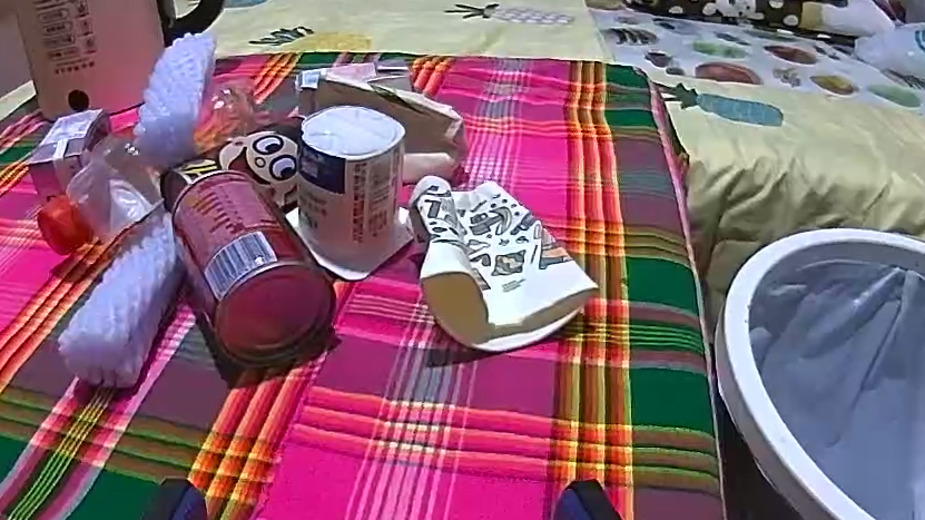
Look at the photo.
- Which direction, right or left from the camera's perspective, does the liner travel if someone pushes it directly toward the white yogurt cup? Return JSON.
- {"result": "left"}
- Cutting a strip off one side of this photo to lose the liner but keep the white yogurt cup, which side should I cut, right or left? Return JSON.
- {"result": "right"}
